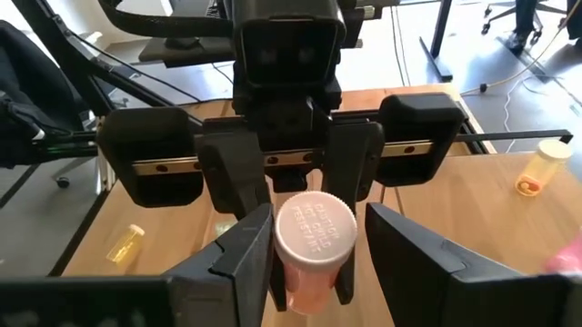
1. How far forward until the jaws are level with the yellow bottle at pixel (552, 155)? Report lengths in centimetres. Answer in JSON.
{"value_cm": 16.8}
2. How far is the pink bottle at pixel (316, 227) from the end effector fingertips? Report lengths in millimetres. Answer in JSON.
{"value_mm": 18}
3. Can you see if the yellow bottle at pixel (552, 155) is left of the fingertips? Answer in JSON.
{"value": false}
